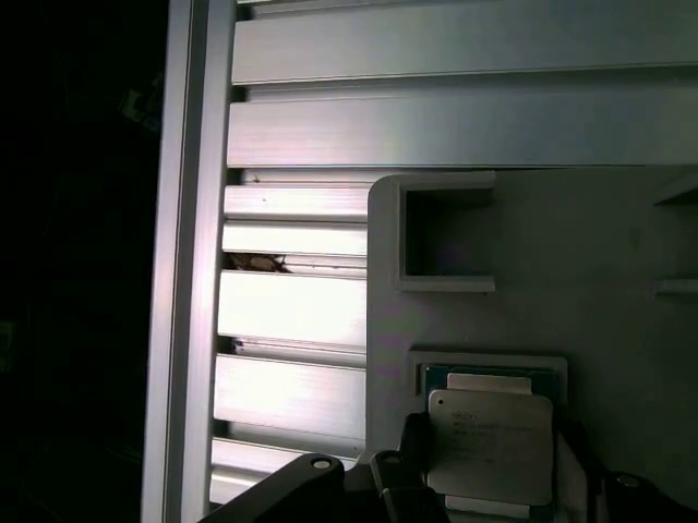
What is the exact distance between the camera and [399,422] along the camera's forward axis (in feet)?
0.547

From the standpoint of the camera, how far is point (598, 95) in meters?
0.158

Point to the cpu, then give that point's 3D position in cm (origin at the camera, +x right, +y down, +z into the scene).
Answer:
(491, 437), at (5.1, 5.9, 15.2)

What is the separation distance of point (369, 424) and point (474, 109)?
0.432ft

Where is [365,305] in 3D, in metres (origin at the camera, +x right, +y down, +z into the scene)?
(0.008, 0.015, 0.183)

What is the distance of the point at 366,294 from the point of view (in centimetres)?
17.0

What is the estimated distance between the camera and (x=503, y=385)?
0.156 meters

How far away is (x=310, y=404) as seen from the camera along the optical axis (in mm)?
190

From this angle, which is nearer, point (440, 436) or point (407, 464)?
point (407, 464)

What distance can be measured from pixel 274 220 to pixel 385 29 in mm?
94

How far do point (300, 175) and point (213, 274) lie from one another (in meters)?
0.060

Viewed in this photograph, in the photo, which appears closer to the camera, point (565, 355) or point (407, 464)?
point (407, 464)

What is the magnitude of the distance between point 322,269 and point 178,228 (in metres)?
0.070

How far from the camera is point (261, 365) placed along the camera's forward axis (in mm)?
196

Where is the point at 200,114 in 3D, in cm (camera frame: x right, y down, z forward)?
(-6.9, -7.3, 20.1)

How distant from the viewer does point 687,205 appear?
145 millimetres

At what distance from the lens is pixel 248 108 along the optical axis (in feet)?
0.649

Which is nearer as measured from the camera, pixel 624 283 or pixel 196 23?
pixel 624 283
